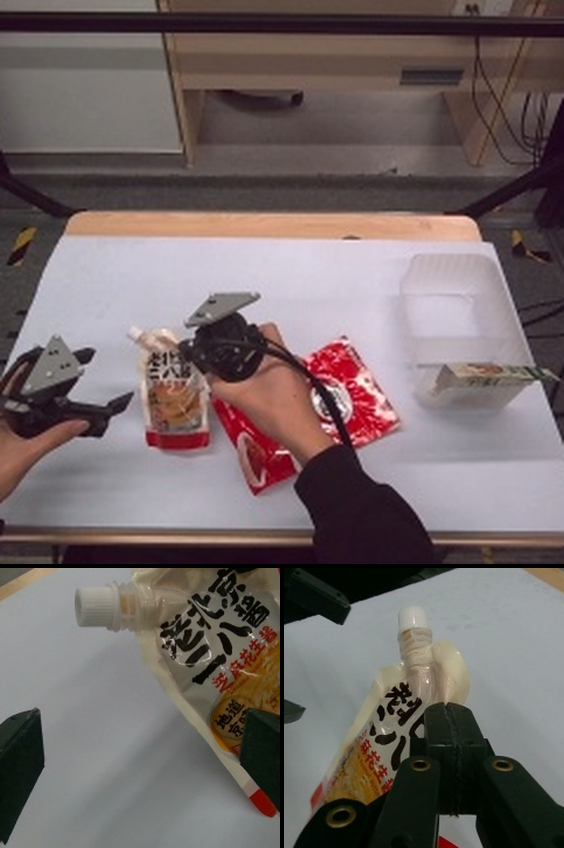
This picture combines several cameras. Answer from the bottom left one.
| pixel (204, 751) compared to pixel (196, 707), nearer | Pixel (196, 707). |
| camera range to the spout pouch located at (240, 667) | 13.3 centimetres. |
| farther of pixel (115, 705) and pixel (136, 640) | Pixel (136, 640). |
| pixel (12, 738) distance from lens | 7.3 centimetres. |
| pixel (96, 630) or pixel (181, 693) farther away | Pixel (96, 630). |
